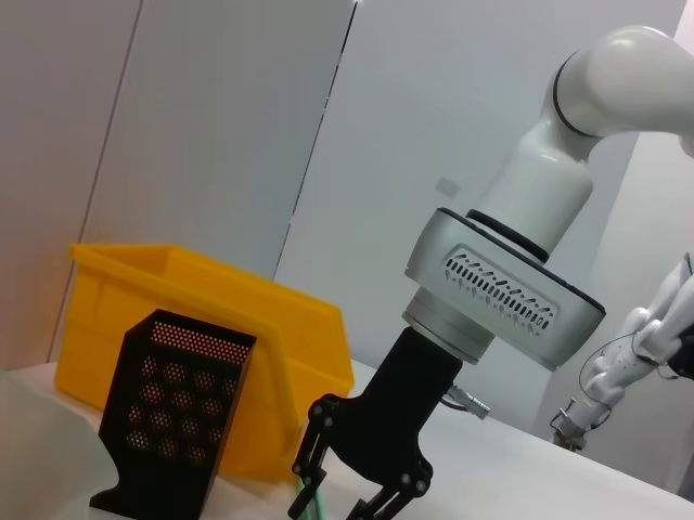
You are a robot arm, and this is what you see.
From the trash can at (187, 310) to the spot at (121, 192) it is 0.175 m.
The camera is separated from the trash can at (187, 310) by 0.479 m.
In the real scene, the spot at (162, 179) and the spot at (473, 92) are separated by 0.436 m, point to point.
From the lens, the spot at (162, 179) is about 0.645 m away.
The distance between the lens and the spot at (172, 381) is 0.386 m.
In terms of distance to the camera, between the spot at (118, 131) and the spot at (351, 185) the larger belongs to the spot at (351, 185).
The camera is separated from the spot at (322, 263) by 0.934 m.
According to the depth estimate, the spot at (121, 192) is 0.597 m from the camera.
